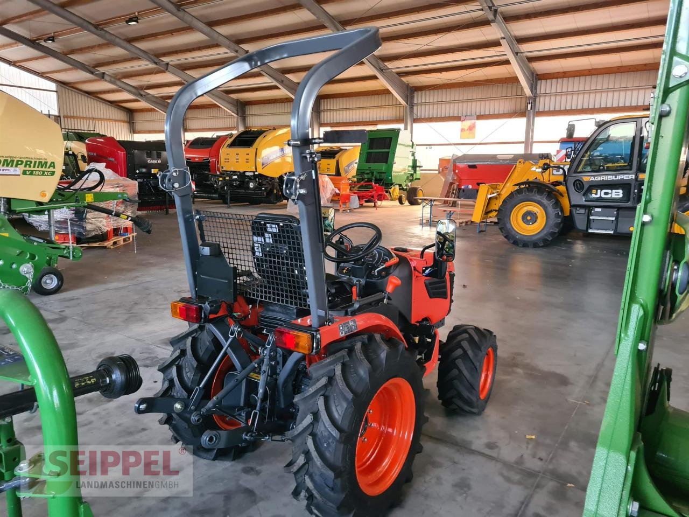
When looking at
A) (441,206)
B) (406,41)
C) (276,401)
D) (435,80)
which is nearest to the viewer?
(276,401)

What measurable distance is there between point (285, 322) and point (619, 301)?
4663 millimetres

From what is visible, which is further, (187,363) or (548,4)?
(548,4)

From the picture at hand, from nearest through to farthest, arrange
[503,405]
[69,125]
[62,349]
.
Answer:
[503,405] → [62,349] → [69,125]

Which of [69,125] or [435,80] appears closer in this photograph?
[435,80]

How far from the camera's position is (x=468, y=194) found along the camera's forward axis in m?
12.8

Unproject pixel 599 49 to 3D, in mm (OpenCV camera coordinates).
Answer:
(7697, -6286, 15055)

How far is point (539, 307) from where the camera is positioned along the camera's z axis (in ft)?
17.7

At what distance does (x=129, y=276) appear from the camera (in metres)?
6.66

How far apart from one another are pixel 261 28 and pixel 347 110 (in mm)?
6206

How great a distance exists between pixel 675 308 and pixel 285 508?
1788 millimetres

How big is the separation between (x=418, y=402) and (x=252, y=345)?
869 mm

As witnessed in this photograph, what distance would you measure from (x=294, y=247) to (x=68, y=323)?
3.58 metres

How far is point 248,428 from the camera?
2201 millimetres

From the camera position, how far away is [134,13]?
1656 centimetres

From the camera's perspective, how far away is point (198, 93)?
234 cm

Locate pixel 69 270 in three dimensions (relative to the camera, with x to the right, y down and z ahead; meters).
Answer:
(-3.81, 0.17, 6.93)

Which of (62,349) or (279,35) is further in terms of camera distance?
(279,35)

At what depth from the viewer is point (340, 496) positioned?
1.99 meters

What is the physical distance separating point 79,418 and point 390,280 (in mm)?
2075

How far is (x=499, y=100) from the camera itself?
18.4 metres

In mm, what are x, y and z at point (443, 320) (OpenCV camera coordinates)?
(666, 419, 3367)

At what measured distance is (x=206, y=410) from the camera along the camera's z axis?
228 cm
